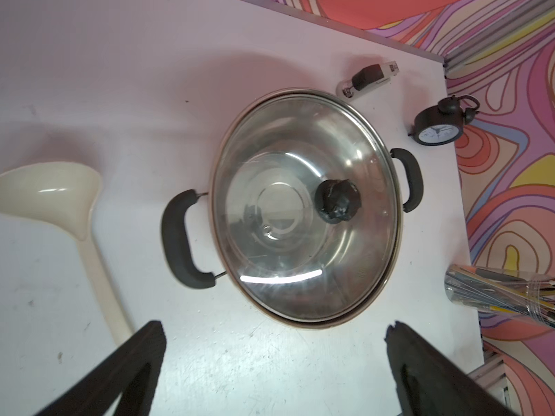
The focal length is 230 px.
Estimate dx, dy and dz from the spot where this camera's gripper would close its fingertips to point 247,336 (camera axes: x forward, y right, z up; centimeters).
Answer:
(24.4, -4.4, -12.5)

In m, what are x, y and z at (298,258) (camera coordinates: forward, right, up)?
(0.381, 0.034, -0.076)

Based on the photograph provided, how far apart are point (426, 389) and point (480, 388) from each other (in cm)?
1.5

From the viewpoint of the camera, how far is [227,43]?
0.368 metres

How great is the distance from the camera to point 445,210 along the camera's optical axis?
55.0cm

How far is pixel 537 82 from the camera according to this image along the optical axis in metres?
0.505

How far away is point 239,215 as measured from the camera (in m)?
0.349

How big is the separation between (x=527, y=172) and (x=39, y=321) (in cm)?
88.2

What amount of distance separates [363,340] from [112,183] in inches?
18.06

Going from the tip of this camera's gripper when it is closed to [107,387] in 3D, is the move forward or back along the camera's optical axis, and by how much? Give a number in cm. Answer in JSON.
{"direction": "back", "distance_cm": 3.0}

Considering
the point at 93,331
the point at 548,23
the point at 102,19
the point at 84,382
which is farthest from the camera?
the point at 548,23

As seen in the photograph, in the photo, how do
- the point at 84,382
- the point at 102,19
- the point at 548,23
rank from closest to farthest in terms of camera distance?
the point at 84,382
the point at 102,19
the point at 548,23

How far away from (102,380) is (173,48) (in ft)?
1.274

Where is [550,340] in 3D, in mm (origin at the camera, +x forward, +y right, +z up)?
(505, 588, -267)

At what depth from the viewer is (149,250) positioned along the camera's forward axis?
0.982 feet

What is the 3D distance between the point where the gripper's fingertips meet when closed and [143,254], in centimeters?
26.3

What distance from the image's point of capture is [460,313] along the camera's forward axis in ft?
1.762

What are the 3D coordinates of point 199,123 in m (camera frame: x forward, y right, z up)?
(0.338, -0.114, 0.115)

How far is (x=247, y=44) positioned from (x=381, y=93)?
0.300 meters

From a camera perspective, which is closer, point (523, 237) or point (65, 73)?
point (65, 73)

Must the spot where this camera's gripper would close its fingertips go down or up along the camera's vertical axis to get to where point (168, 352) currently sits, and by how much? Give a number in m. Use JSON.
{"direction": "down", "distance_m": 0.123}

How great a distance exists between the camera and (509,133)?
547 mm

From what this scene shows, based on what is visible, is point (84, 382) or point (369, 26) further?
point (369, 26)

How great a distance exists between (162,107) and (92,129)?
0.087 meters

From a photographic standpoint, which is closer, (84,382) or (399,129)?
(84,382)

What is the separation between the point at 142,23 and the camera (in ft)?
1.050

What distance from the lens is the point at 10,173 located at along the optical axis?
250 mm
